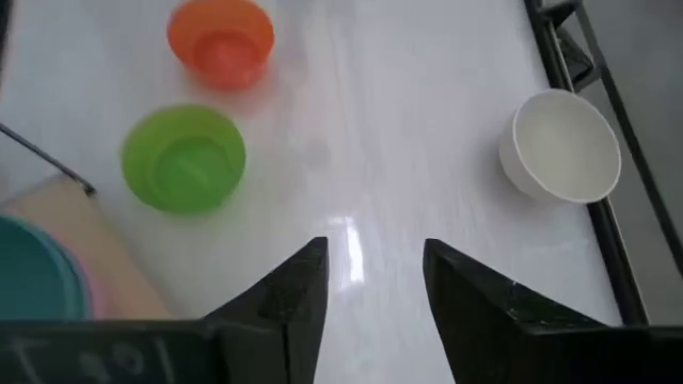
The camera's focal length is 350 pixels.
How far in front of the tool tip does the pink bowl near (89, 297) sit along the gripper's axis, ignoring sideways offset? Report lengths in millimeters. approximately 93 millimeters
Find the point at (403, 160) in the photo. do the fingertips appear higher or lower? lower
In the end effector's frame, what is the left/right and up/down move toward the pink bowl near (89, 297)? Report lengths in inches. 7.2 inches to the left, then 3.5 inches down
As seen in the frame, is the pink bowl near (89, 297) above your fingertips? no
